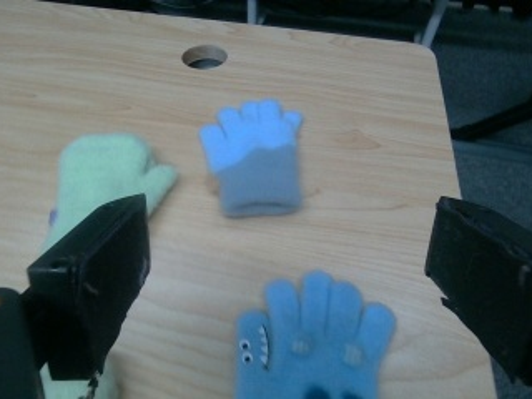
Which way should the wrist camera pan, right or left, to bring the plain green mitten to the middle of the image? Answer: left
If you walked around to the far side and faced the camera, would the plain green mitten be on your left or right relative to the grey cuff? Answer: right
